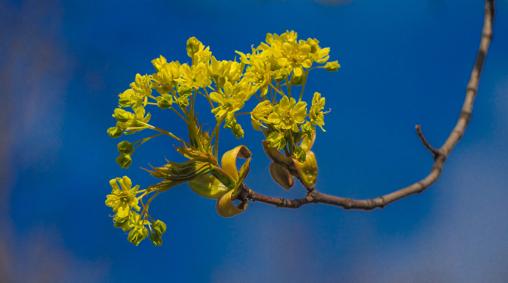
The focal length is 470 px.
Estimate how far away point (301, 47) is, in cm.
11.7
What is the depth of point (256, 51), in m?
0.12
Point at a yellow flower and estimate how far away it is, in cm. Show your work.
Pixel: (231, 97)
Opposite edges: (211, 111), (249, 85)
Size in pixels = sqrt((249 - 211)^2 + (111 - 85)^2) = 46 px
True size ≈ 1.0 cm
Depth = focal length * true size / size in pixels = 470 * 1.0 / 46 = 10.2 cm
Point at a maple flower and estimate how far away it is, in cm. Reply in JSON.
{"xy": [122, 196], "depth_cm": 10.5}
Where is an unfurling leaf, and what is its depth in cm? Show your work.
Pixel: (208, 187)
Opposite edges: (189, 182), (228, 191)
Size in pixels = sqrt((228 - 189)^2 + (191 - 182)^2) = 40 px
True size ≈ 1.0 cm
Depth = focal length * true size / size in pixels = 470 * 1.0 / 40 = 11.8 cm
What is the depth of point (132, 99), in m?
0.11
